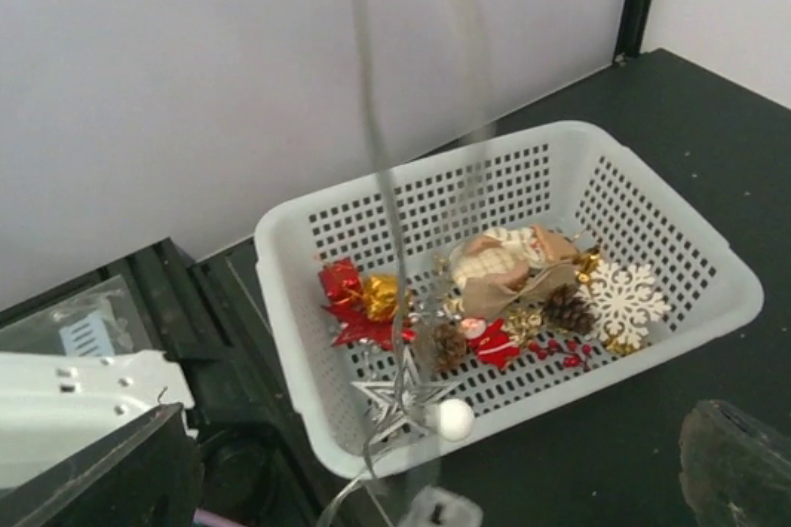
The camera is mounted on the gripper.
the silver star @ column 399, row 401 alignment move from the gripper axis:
1.1 inches to the left / 10.3 inches down
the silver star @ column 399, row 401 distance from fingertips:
15.5 inches
